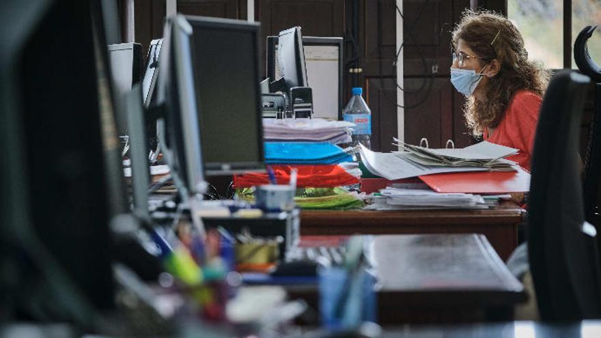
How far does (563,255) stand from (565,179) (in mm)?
129

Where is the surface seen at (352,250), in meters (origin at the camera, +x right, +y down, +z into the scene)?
(0.05, 0.08, 1.56)

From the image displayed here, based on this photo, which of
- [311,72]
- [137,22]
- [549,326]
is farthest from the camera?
[137,22]

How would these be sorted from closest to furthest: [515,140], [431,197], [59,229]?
[59,229], [431,197], [515,140]

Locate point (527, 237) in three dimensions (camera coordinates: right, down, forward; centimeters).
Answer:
(38, 12, 267)

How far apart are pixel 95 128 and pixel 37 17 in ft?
0.63

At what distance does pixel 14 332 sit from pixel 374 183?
337cm

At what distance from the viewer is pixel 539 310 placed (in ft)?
8.47

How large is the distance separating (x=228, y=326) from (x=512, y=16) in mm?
11377

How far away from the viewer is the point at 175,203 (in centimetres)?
292

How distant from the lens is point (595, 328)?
1.70 m

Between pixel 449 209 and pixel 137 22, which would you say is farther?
pixel 137 22

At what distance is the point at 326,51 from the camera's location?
6835 millimetres

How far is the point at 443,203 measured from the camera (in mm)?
3751

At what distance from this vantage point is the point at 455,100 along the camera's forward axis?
12.3 meters

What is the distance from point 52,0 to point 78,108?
0.11 m

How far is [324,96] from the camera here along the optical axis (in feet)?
20.7

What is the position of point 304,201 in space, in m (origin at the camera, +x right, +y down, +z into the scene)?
(0.01, 0.08, 3.89)

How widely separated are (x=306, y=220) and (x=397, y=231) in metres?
0.21

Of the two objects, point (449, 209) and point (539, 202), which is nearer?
point (539, 202)

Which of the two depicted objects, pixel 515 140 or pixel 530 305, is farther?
pixel 515 140

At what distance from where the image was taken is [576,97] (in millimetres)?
2591

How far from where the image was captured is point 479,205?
3.76m
